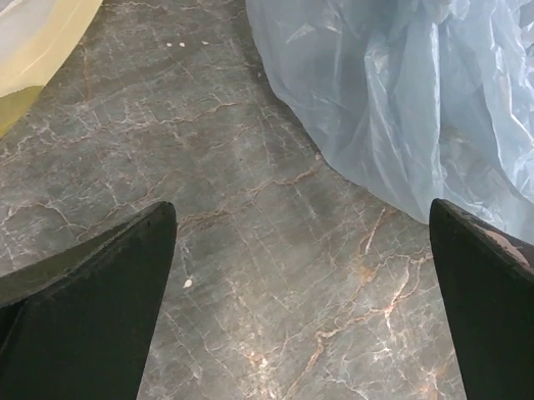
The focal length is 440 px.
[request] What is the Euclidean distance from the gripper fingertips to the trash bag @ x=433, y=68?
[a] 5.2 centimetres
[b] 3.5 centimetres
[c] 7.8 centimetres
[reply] [c] 7.8 centimetres
